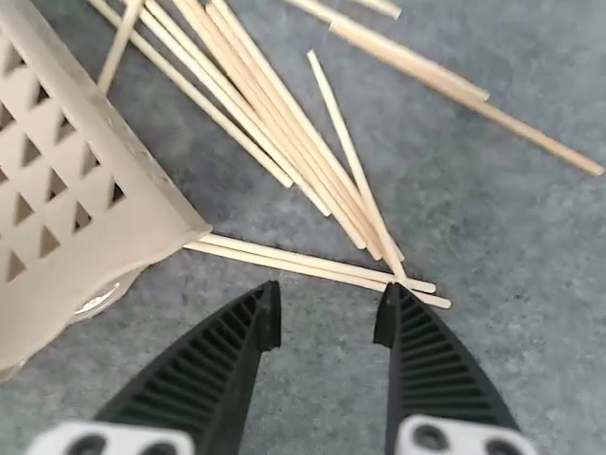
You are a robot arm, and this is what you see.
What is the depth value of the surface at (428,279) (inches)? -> 10.3 in.
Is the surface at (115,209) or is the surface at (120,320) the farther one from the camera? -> The surface at (120,320).
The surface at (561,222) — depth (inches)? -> 10.9 in.
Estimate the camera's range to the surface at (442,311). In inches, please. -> 10.5 in.
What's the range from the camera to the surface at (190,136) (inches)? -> 9.7 in.
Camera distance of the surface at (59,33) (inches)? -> 9.5 in.
